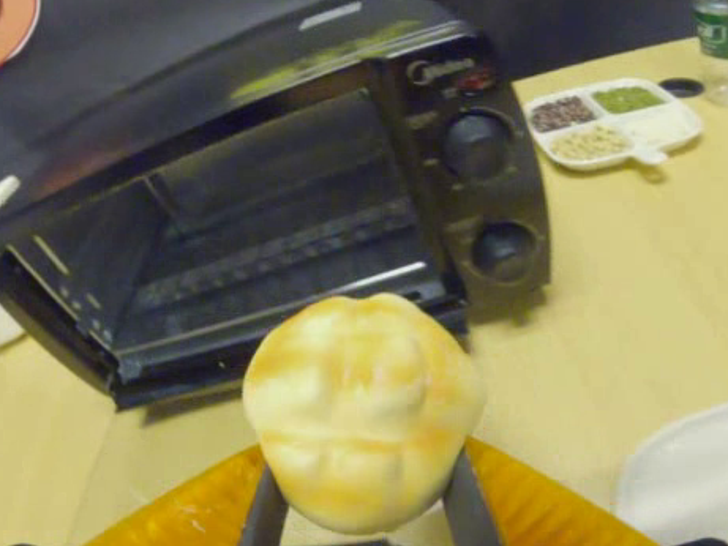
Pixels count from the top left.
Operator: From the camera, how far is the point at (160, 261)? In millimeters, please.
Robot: 438
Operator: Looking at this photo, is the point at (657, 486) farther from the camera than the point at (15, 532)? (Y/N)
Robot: N.
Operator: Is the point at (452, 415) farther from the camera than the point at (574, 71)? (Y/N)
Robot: N.
